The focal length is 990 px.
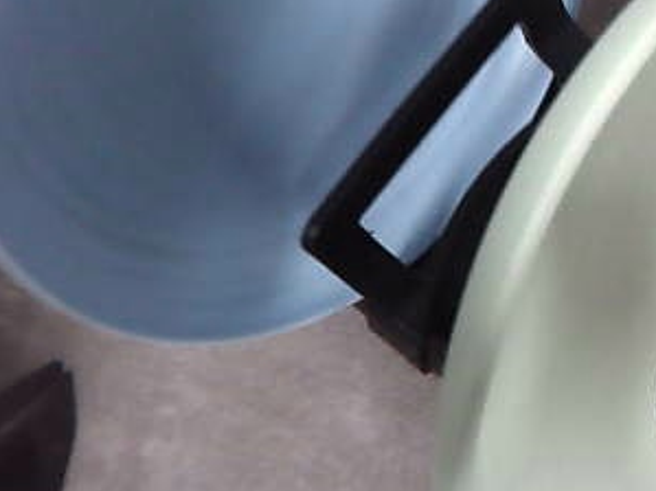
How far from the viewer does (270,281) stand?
29.9cm

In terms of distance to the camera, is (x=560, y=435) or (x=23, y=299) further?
(x=23, y=299)

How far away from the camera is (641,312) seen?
0.632 ft

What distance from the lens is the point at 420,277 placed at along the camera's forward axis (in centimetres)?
30.6

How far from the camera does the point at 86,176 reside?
0.835 feet

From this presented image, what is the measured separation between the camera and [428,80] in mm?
267

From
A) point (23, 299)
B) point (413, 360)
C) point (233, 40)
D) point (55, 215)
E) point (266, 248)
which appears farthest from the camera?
point (23, 299)

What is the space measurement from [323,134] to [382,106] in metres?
0.02

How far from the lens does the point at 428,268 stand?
0.31m

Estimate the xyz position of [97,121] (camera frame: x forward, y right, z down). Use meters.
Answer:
(0.252, -0.058, -0.032)

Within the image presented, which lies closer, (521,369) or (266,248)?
(521,369)

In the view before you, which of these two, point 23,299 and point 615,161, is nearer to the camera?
point 615,161

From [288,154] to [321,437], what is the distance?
9.7 centimetres

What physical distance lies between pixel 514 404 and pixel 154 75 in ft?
0.46

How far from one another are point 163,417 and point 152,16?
15.6 centimetres

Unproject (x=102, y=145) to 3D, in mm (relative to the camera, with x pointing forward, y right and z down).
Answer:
(255, -58, -26)

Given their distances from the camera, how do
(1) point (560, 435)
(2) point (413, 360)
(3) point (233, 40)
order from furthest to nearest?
(2) point (413, 360)
(3) point (233, 40)
(1) point (560, 435)

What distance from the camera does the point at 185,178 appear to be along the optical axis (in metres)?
0.28

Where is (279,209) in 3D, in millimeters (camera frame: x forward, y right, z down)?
(300, -15, -11)

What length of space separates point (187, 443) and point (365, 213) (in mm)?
105

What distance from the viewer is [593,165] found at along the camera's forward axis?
16.2 centimetres

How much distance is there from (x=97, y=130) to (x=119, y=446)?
0.14 m

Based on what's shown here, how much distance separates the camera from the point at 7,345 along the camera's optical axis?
15.13 inches
